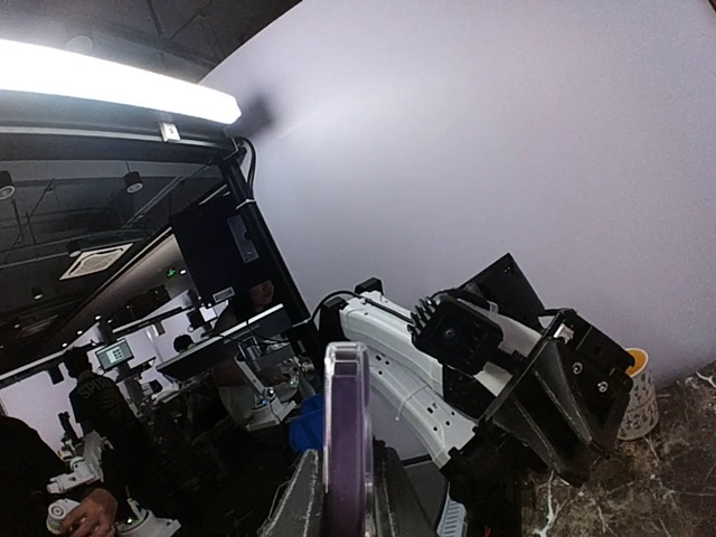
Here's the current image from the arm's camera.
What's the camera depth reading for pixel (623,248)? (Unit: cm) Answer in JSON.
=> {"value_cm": 52.0}
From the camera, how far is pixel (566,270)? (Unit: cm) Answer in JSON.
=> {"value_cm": 56.1}
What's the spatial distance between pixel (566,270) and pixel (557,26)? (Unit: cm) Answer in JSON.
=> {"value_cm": 41.2}
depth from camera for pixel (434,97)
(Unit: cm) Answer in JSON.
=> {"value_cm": 57.9}
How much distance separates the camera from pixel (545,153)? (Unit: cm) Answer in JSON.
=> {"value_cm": 53.9}
